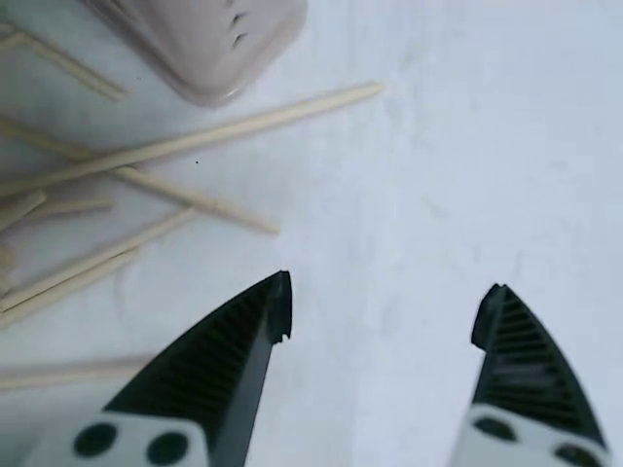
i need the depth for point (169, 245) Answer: About 20.0 centimetres.
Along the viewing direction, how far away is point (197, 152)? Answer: About 20.0 centimetres.
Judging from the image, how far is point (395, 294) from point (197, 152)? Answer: About 11.6 centimetres.
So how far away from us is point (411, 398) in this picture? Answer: About 21.9 centimetres.
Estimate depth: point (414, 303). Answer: About 21.8 centimetres.
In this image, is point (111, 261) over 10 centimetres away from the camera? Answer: Yes.
